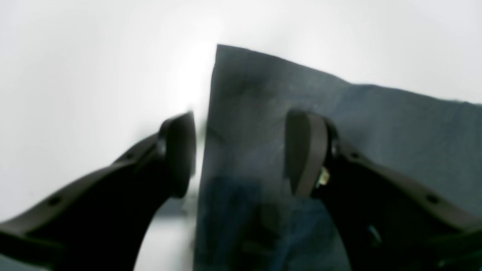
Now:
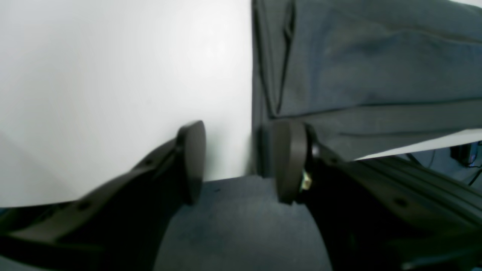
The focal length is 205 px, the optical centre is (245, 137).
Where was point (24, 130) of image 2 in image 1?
out of view
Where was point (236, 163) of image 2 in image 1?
out of view
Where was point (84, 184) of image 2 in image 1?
out of view
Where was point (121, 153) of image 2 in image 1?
out of view
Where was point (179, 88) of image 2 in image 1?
out of view
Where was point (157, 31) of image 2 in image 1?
out of view
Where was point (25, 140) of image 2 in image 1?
out of view
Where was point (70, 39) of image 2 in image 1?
out of view
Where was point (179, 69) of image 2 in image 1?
out of view
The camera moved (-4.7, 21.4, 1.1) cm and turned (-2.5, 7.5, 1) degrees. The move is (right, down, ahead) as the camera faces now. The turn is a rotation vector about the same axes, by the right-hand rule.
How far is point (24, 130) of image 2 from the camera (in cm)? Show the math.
Same point in image 1: out of view, so can't triangulate
Estimated depth ≈ 13.8 cm
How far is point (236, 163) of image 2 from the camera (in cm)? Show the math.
Same point in image 1: out of view, so can't triangulate
Estimated depth ≈ 16.2 cm
